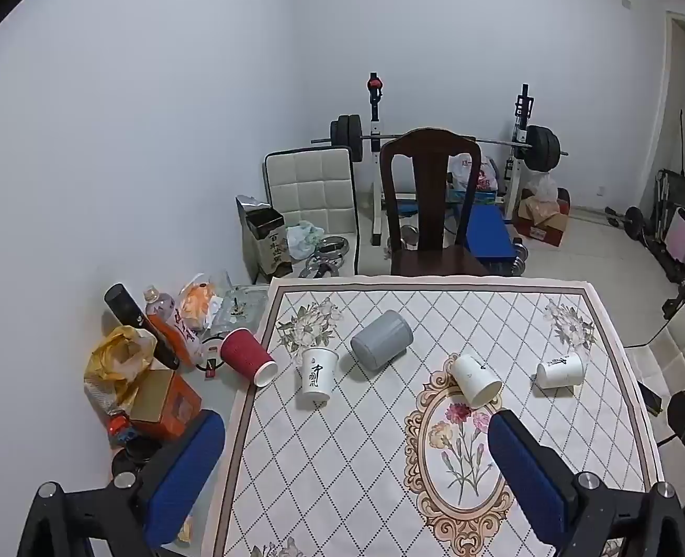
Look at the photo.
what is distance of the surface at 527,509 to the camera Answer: 6.9 cm, roughly.
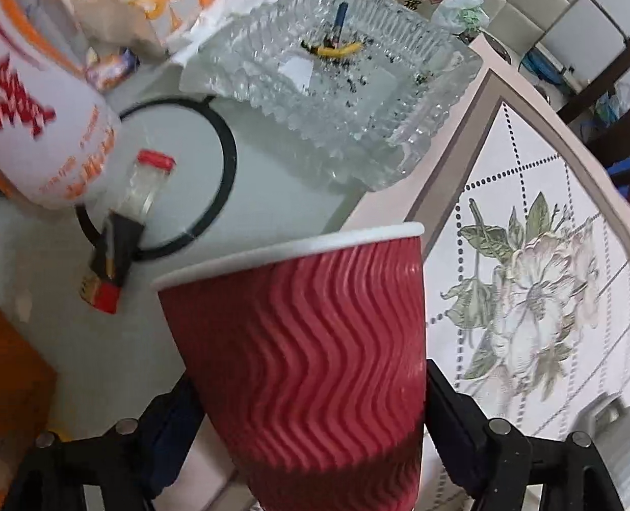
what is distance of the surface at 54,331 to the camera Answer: 13.1 cm, roughly.
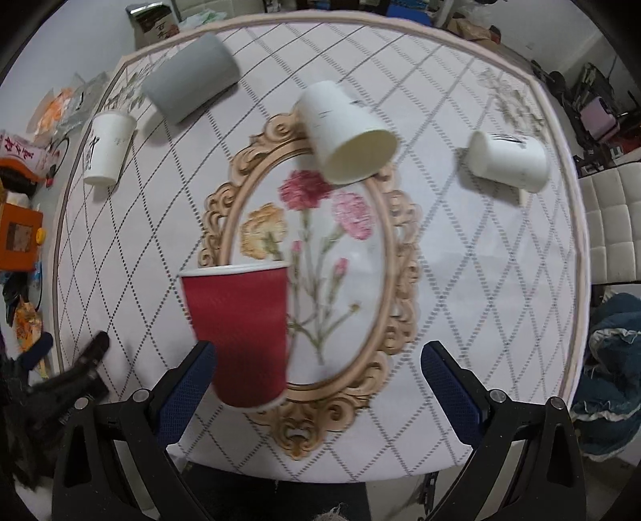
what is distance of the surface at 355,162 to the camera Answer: 19.8 cm, roughly.
